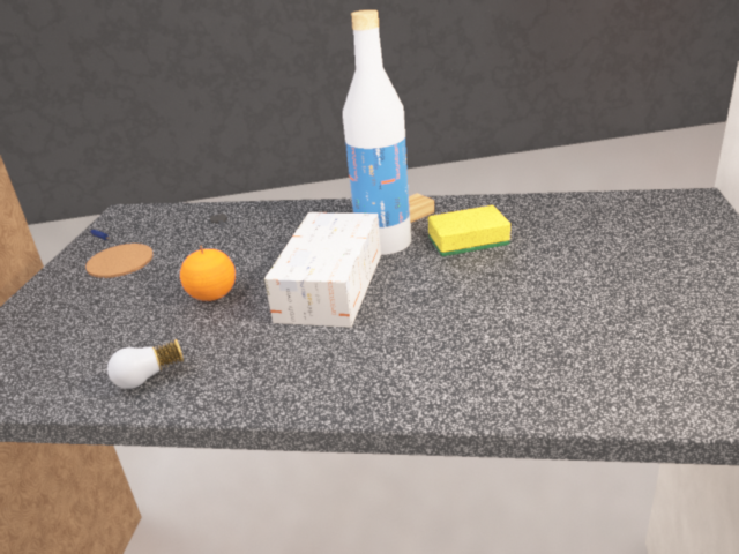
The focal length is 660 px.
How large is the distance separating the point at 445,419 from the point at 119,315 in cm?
43.7

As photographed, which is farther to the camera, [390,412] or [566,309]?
[566,309]

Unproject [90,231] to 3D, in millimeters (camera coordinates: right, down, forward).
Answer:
(-431, -71, 1015)

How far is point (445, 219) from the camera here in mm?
885

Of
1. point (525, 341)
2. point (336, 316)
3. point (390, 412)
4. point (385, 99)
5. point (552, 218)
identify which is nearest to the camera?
point (390, 412)

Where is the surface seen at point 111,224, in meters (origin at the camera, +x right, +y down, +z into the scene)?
(-0.412, -0.084, 1.048)

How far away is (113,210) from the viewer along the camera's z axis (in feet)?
3.596

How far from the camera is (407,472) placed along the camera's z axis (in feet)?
5.322

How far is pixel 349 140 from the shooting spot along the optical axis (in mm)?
821

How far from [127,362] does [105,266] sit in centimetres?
30.4

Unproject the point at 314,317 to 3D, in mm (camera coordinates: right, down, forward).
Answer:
(-62, 47, 746)

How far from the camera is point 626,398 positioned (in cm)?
60.6

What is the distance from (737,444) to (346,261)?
0.420 m

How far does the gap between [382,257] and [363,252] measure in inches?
3.75

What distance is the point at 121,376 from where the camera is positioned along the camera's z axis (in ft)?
2.159

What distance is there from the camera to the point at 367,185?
83.5 centimetres

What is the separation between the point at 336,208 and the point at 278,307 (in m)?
0.315

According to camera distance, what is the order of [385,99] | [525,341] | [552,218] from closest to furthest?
[525,341]
[385,99]
[552,218]

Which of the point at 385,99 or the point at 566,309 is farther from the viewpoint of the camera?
the point at 385,99

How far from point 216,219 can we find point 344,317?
0.376m

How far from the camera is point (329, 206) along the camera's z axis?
103.6 centimetres

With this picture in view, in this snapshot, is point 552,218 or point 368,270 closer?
point 368,270

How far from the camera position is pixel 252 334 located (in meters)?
0.749
